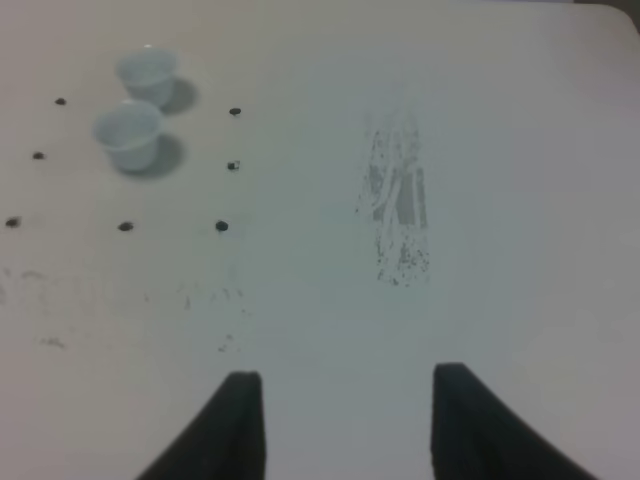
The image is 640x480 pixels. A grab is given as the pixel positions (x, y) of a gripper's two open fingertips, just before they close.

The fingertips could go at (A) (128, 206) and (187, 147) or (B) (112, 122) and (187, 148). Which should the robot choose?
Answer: B

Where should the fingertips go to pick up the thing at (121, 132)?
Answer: [[85, 161], [181, 138]]

